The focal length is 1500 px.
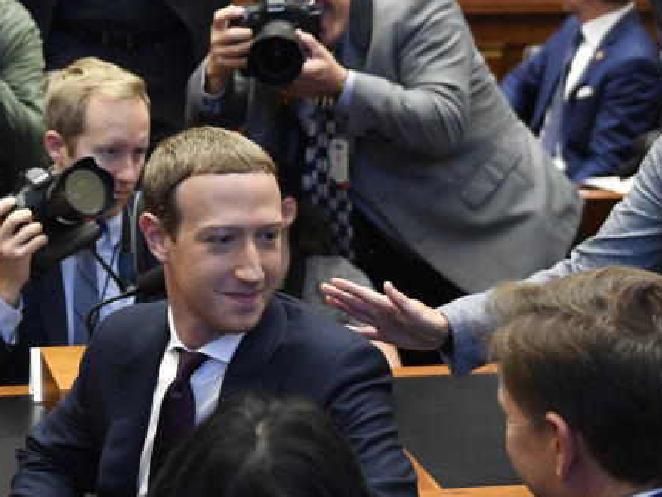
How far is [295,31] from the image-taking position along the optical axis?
2584 millimetres

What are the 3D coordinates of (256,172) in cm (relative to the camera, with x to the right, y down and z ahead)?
(-9, -9, 182)

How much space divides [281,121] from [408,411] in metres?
0.88

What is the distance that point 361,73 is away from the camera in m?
2.77

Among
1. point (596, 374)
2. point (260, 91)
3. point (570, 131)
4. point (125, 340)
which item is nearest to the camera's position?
point (596, 374)

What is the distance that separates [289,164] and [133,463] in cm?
117

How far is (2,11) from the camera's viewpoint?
314cm

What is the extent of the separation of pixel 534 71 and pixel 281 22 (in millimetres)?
1740

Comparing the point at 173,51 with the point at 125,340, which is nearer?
the point at 125,340

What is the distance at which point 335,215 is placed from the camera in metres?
2.86

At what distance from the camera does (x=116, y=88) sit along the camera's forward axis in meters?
2.42

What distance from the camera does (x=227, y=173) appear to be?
5.92 feet

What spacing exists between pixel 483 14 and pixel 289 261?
2592 millimetres

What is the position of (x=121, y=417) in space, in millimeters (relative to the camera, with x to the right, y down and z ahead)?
(-247, 199, 1761)

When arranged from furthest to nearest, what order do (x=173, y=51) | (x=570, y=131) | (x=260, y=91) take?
(x=570, y=131)
(x=173, y=51)
(x=260, y=91)

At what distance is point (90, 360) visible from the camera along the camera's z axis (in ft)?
5.94

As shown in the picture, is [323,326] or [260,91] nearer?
[323,326]

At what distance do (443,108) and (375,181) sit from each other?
0.20 metres

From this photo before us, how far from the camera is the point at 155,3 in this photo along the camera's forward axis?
130 inches

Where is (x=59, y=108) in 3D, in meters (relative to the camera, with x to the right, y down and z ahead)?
(-0.44, -0.23, 2.43)

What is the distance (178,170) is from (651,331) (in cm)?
68

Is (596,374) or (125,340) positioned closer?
(596,374)

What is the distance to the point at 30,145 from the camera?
2991mm
